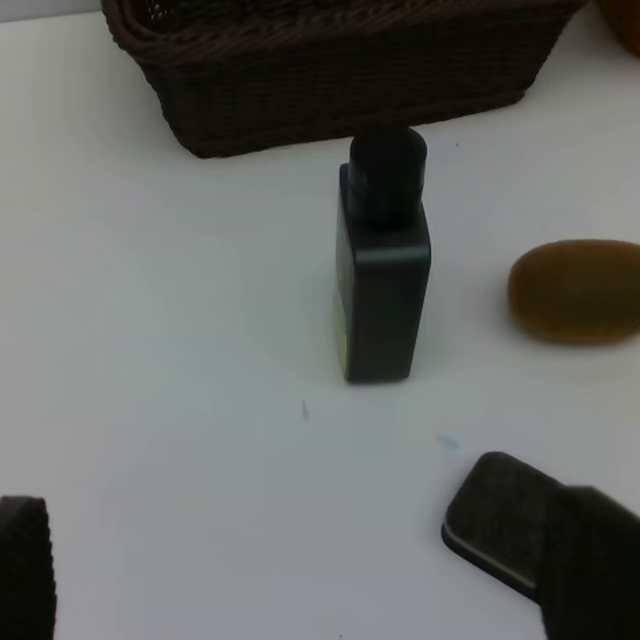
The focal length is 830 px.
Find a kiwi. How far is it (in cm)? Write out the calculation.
Location: (588, 292)
Edges: (588, 239), (588, 344)
Apparent span = 344 - 239 = 105 px
Physical span ≈ 5.9 cm
Distance from the camera = focal length * physical span / apparent span = 830 * 5.9 / 105 = 46.6 cm
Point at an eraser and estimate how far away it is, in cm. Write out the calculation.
Location: (500, 515)
Edges: (482, 570), (539, 470)
Apparent span = sqrt((539 - 482)^2 + (570 - 470)^2) = 115 px
Physical span ≈ 5.6 cm
Distance from the camera = focal length * physical span / apparent span = 830 * 5.6 / 115 = 40.4 cm
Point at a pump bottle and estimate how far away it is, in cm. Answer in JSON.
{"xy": [384, 265], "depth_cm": 36.9}
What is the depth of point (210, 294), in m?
0.50
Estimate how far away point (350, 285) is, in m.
0.39
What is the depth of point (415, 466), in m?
0.42
